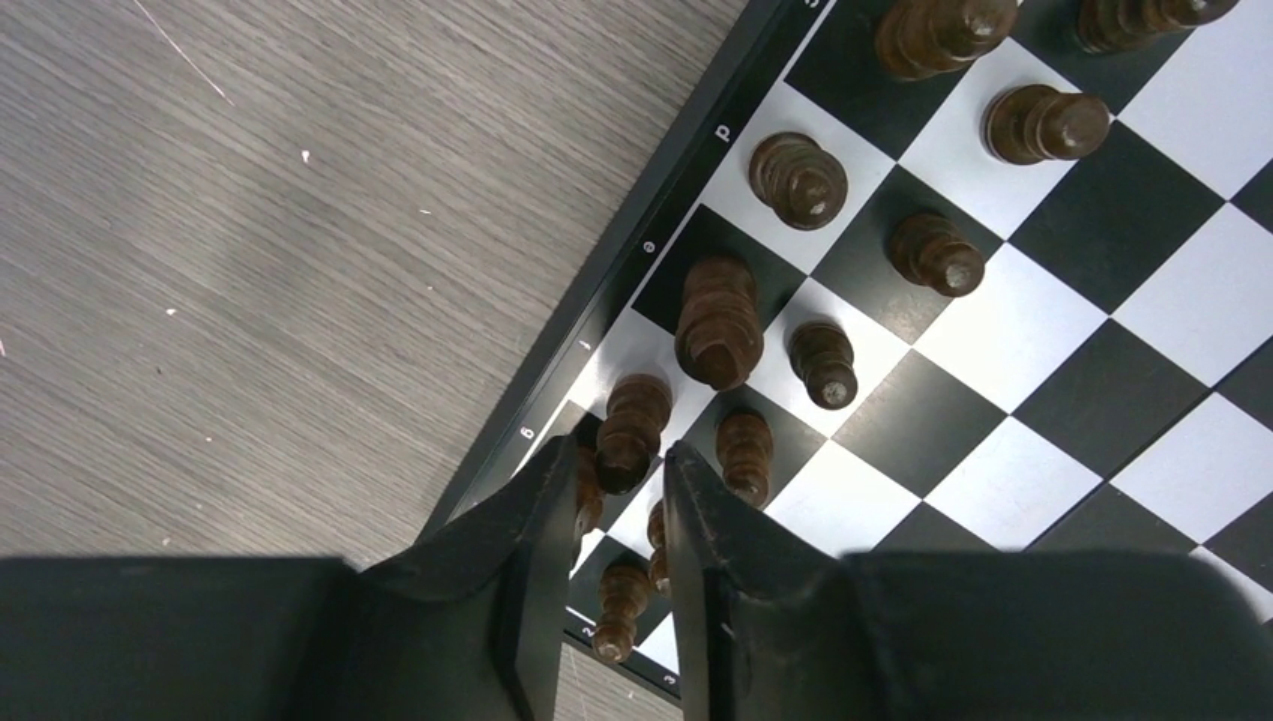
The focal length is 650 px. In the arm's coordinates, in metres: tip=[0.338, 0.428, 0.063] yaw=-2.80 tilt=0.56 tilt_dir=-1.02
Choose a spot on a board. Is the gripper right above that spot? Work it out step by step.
Board: at (1054, 427)
Spot straight below the gripper: (615, 447)
Error right in the picture ≈ 0.108 m
Error up in the picture ≈ -0.002 m
Picture right, in the arm's axes = (cos(yaw), sin(yaw)) = (cos(-2.80), sin(-2.80)) = (-0.942, -0.335)
Picture up, in the arm's axes = (-sin(yaw), cos(yaw)) = (0.335, -0.942)
Move = error right × picture right + error up × picture up = 0.108 × (-0.942, -0.335) + (-0.002) × (0.335, -0.942) = (-0.102, -0.034) m
Target = tip + move = (0.338, 0.428) + (-0.102, -0.034) = (0.236, 0.394) m
Length of the move = √((-0.102)² + (-0.034)²) = 0.108 m
Lined up (within 0.02 m)? 0.108 ≥ 0.02, so no
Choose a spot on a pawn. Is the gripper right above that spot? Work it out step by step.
Pawn: at (1045, 123)
Spot straight below the gripper: (615, 447)
Error right in the picture ≈ 0.081 m
Error up in the picture ≈ 0.069 m
Picture right, in the arm's axes = (cos(yaw), sin(yaw)) = (cos(-2.80), sin(-2.80)) = (-0.942, -0.335)
Picture up, in the arm's axes = (-sin(yaw), cos(yaw)) = (0.335, -0.942)
Move = error right × picture right + error up × picture up = 0.081 × (-0.942, -0.335) + 0.069 × (0.335, -0.942) = (-0.053, -0.092) m
Target = tip + move = (0.338, 0.428) + (-0.053, -0.092) = (0.285, 0.336) m
Length of the move = √((-0.053)² + (-0.092)²) = 0.106 m
Lined up (within 0.02 m)? 0.106 ≥ 0.02, so no
